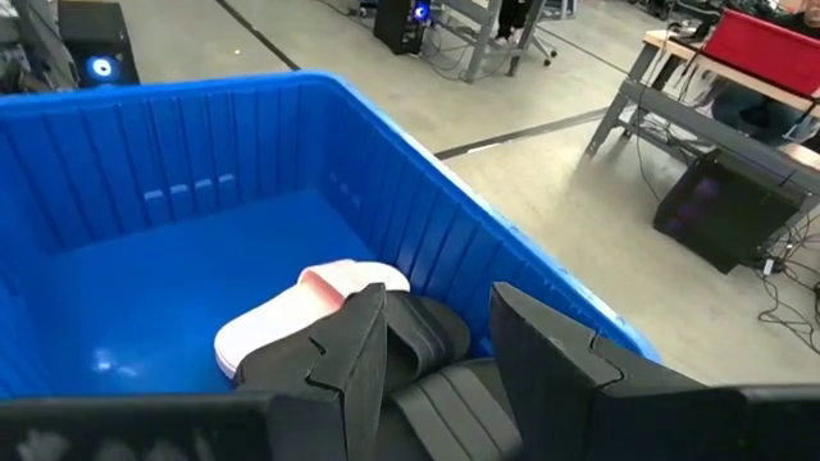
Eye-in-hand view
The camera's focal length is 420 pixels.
Input: Is the pink slide less than 20 centimeters from where the fingers end?
Output: no
